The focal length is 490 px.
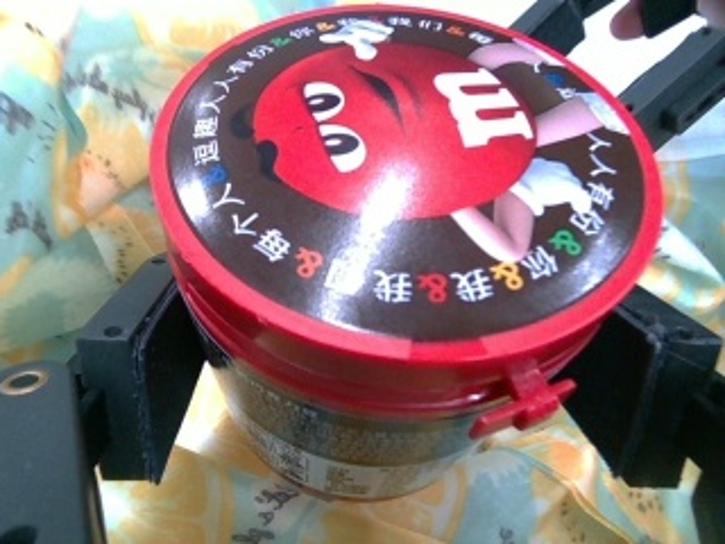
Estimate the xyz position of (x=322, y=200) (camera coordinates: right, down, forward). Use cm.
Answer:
(-0.5, -0.9, 6.1)

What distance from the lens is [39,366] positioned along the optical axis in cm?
6.5

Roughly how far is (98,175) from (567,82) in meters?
0.110

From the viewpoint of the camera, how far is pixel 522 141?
0.071 m

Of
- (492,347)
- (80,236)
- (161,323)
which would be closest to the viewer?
(492,347)

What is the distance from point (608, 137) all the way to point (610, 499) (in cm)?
9.4

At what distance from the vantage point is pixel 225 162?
6.3 cm

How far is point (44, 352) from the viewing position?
0.412ft

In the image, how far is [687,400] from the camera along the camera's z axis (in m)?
0.077

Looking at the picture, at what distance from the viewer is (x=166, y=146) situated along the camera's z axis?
6.4 centimetres

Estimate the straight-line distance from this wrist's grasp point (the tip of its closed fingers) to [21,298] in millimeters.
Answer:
89

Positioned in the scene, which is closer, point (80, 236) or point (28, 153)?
point (28, 153)

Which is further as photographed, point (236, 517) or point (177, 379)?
point (236, 517)

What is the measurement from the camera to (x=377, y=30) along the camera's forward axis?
8.2 cm

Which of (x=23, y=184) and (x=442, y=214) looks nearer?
(x=442, y=214)

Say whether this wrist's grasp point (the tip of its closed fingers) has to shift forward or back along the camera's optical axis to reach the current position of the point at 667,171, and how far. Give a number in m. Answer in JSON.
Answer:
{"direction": "forward", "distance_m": 0.066}

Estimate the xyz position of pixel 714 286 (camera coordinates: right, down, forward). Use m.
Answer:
(0.095, 0.004, 0.141)

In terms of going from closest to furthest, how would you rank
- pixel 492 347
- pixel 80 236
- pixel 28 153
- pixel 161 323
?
1. pixel 492 347
2. pixel 161 323
3. pixel 28 153
4. pixel 80 236

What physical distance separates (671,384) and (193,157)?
0.247ft

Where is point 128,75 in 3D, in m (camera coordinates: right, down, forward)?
(-0.061, -0.051, 0.122)

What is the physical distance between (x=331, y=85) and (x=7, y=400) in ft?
0.204

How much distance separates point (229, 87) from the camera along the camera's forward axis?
7.1 centimetres

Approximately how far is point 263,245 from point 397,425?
2.8 cm

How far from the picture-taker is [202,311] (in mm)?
61

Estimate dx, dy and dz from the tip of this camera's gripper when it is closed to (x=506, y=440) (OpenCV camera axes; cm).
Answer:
(3.8, 4.2, 2.0)

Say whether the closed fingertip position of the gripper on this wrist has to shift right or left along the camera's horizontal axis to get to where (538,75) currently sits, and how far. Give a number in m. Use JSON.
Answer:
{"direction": "right", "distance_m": 0.028}
